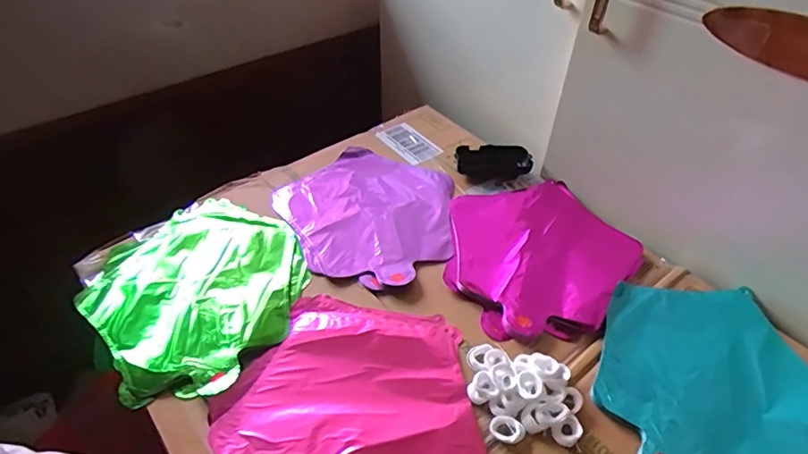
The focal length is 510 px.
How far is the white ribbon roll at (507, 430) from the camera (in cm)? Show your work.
Edges: (489, 430), (525, 430)
True size ≈ 3.3 cm
Apparent size = 525 - 489 = 36 px
Distance = focal length × true size / apparent size = 510 × 3.3 / 36 = 46.8 cm
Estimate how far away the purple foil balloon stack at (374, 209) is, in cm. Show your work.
Edges: (271, 196), (453, 196)
True size ≈ 23.8 cm
Apparent size = 453 - 271 = 182 px
Distance = focal length × true size / apparent size = 510 × 23.8 / 182 = 66.7 cm
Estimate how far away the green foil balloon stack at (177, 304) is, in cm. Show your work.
Edges: (100, 339), (299, 244)
True size ≈ 24.9 cm
Apparent size = √((299 - 100)² + (339 - 244)²) = 221 px
Distance = focal length × true size / apparent size = 510 × 24.9 / 221 = 57.5 cm
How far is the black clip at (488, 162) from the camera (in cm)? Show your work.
Edges: (456, 165), (533, 163)
True size ≈ 11.2 cm
Apparent size = √((533 - 456)² + (165 - 163)²) = 77 px
Distance = focal length × true size / apparent size = 510 × 11.2 / 77 = 74.2 cm
